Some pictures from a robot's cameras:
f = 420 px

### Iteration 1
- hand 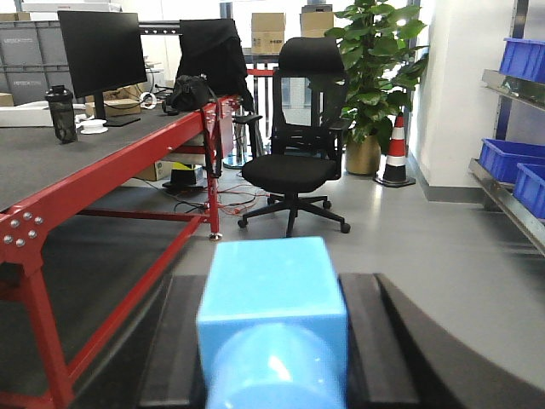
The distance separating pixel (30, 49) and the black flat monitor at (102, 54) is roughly 1.8 feet.
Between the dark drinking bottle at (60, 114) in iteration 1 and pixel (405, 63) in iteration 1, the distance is 8.1 feet.

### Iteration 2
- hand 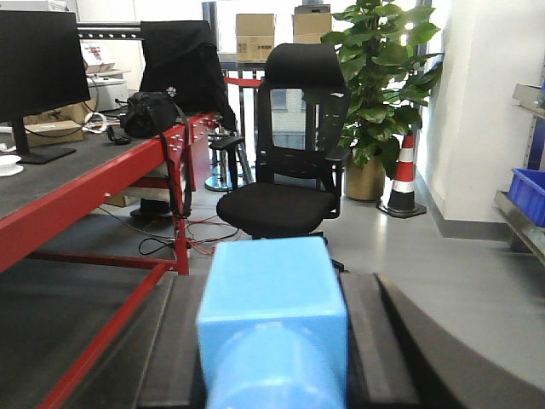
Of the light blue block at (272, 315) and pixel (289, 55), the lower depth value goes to the light blue block at (272, 315).
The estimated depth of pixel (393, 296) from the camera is 0.3 feet.
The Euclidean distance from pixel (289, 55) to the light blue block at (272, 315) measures 6.6 feet.
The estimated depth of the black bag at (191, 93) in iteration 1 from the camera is 6.7 feet.
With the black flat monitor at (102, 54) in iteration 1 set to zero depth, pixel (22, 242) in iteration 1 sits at -2.4 feet.

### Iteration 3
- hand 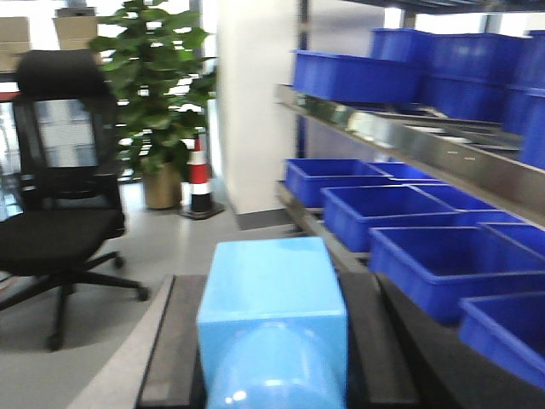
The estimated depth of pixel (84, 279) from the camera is 6.2 feet.
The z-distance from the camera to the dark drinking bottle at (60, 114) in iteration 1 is 5.0 feet.
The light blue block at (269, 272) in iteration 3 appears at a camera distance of 0.3 feet.
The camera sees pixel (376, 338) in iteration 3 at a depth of 0.3 feet.
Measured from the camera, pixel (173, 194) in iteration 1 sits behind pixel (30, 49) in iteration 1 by 3.1 feet.
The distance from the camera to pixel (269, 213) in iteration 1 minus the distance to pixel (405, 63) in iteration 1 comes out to -1.6 feet.
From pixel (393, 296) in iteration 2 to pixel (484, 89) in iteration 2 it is 7.3 feet.
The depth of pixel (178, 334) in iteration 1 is 0.3 feet.
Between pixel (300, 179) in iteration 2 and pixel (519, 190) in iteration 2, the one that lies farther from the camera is pixel (300, 179) in iteration 2.
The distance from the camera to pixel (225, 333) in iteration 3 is 0.3 feet.
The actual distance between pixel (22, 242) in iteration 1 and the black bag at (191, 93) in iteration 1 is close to 4.0 feet.
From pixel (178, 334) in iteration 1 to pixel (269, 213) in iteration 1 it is 8.4 feet.
